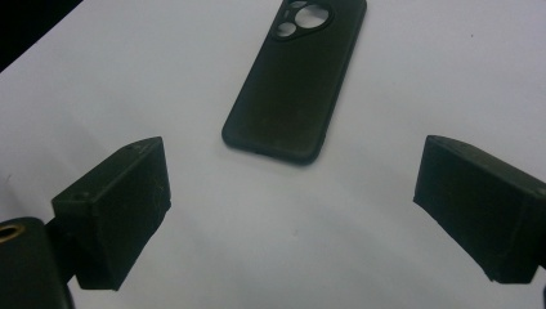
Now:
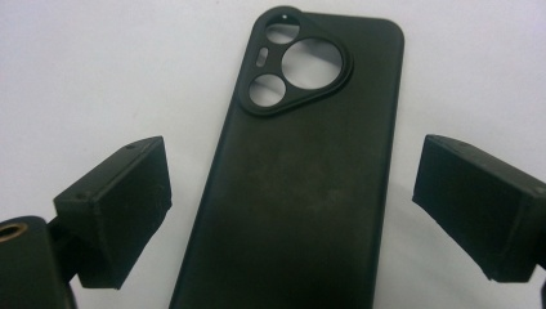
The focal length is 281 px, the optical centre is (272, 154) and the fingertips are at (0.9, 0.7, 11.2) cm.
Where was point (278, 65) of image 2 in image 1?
[293, 17]
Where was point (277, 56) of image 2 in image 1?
[293, 13]
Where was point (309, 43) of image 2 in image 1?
[312, 9]
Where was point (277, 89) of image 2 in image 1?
[291, 29]
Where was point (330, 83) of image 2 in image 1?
[321, 27]
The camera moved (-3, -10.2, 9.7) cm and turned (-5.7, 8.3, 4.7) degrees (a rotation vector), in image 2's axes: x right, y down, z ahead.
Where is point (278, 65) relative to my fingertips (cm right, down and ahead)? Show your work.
Same point in image 1: (293, 17)
Lens distortion: small
With the camera's turn undone = (293, 17) rotated by (5.7, -8.3, -4.7) degrees = (239, -20)
Shift in y = -20 - 65 = -85 px
Pixels from centre = -20 - 154 = -174 px
Depth = (focal length * move down - pixels from centre * move ahead) / shift = (281 * (-10.2) - (-174) * 9.7) / (-85) = (-2866.2 - (-1687.8)) / (-85) = -1178.4 / (-85) = 13.9 cm
Right of the camera = (x - centre x) * depth / focal length = (278 - 272) * 13.9 / 281 = 0.3 cm
Down from the camera = (y - centre y) * depth / focal length = (65 - 154) * 13.9 / 281 = -4.4 cm
From the fingertips = (right, down, depth) - fingertips = (0.3, -4.4, 13.9) - (0.9, 0.7, 11.2) = (-0.6, -5.1, 2.7) cm
Would closing now pinch that exact spot? no
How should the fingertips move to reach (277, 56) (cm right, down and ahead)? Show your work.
Same point in image 1: (293, 13)
Lens distortion: small
With the camera's turn undone = (293, 13) rotated by (5.7, -8.3, -4.7) degrees = (239, -24)
Shift in y = -24 - 56 = -80 px
Pixels from centre = -24 - 154 = -178 px
Depth = (focal length * move down - pixels from centre * move ahead) / shift = (281 * (-10.2) - (-178) * 9.7) / (-80) = (-2866.2 - (-1726.6)) / (-80) = -1139.6 / (-80) = 14.2 cm
Right of the camera = (x - centre x) * depth / focal length = (277 - 272) * 14.2 / 281 = 0.3 cm
Down from the camera = (y - centre y) * depth / focal length = (56 - 154) * 14.2 / 281 = -5.0 cm
From the fingertips = (right, down, depth) - fingertips = (0.3, -5.0, 14.2) - (0.9, 0.7, 11.2) = (-0.6, -5.7, 3.0) cm
Would closing now pinch that exact spot? no
